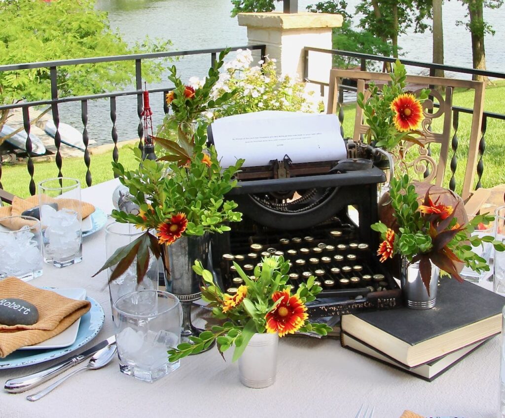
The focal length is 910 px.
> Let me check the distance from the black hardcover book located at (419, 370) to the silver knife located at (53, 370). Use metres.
Around 0.59 meters
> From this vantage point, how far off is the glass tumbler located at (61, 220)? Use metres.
Around 1.88 meters
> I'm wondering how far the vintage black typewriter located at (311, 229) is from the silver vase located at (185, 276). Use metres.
Around 0.34 meters
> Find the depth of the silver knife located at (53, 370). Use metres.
Around 1.47 meters
